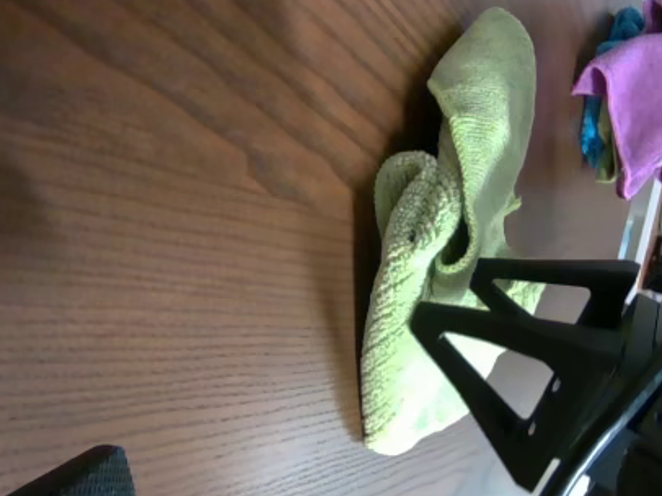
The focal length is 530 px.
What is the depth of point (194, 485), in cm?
18.9
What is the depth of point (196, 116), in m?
0.155
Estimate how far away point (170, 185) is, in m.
0.154
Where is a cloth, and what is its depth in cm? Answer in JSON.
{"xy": [445, 199], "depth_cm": 23.0}
